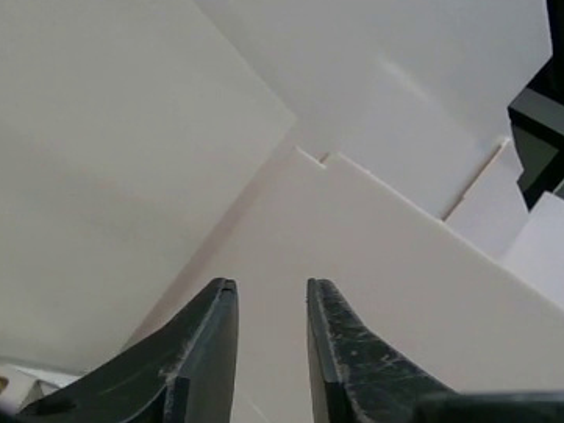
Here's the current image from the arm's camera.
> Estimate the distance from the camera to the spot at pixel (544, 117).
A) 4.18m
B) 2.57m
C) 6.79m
A) 4.18m
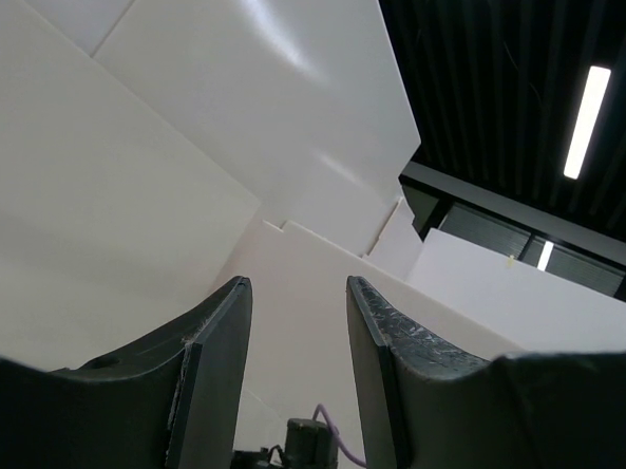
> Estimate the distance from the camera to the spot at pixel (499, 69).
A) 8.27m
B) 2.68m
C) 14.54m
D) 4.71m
B) 2.68m
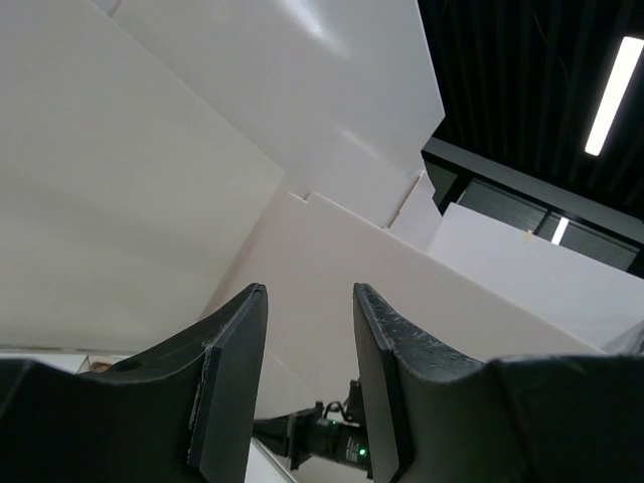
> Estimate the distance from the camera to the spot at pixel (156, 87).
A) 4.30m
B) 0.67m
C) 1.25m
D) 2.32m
B) 0.67m
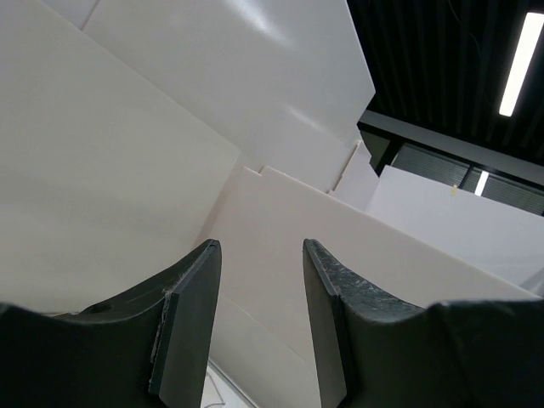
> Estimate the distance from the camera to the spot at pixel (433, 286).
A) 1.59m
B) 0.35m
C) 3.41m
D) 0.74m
D) 0.74m
